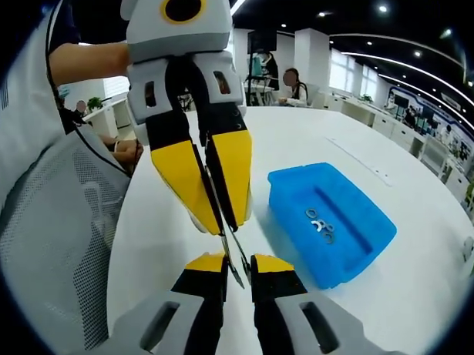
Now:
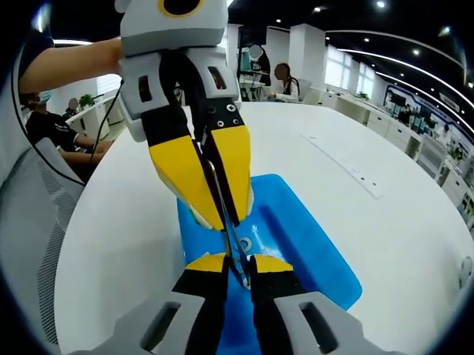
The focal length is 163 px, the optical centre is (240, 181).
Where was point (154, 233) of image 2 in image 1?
hidden
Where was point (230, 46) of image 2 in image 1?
[237, 51]
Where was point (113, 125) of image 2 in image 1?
[122, 128]
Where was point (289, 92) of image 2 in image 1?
[298, 97]
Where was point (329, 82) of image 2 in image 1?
[334, 86]
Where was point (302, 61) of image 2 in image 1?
[308, 66]
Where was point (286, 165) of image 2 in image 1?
[320, 160]
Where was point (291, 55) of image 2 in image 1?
[296, 59]
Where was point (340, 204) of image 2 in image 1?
[364, 188]
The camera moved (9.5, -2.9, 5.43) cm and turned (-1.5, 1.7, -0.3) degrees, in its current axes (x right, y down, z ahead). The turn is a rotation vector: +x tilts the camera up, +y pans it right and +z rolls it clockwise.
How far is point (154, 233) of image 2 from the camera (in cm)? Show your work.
Same point in image 1: hidden, so can't triangulate
Depth ≈ 18.0 cm
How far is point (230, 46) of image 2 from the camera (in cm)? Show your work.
Same point in image 1: (237, 51)
Lens distortion: too large to triangulate
Depth ≈ 315.0 cm
